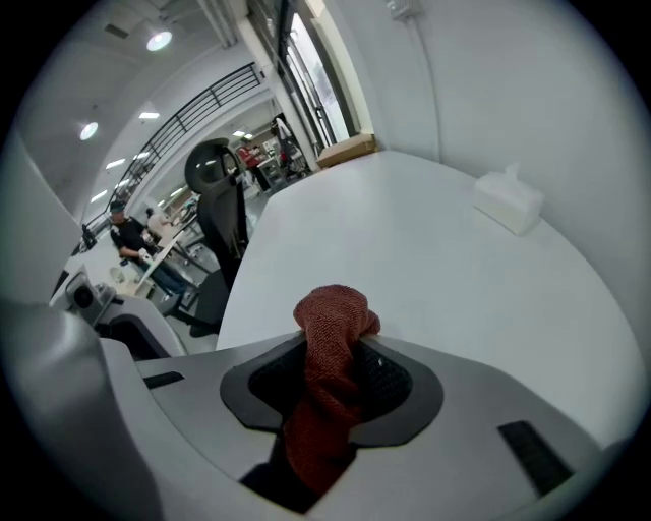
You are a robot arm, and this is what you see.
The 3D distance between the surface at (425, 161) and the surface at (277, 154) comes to 4307 mm.
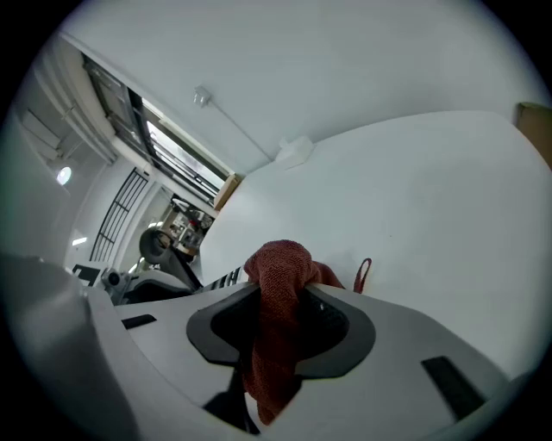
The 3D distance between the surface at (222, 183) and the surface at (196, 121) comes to 1508 mm.
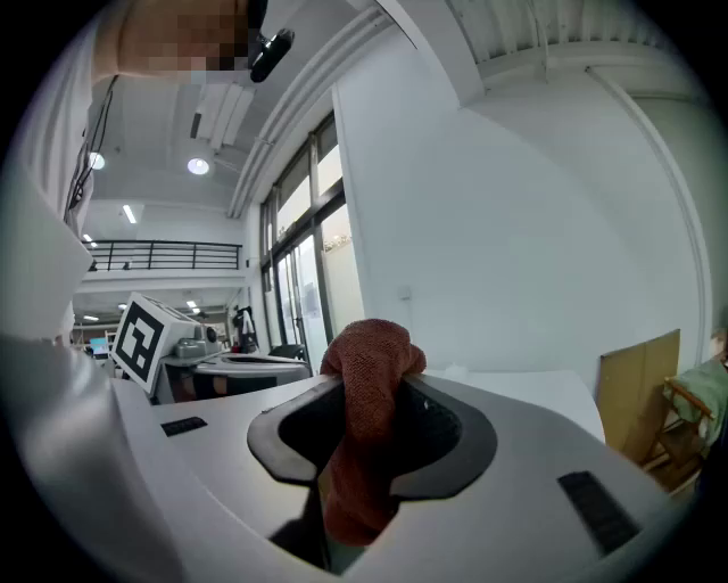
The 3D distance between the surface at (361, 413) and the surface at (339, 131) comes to 2455 mm.
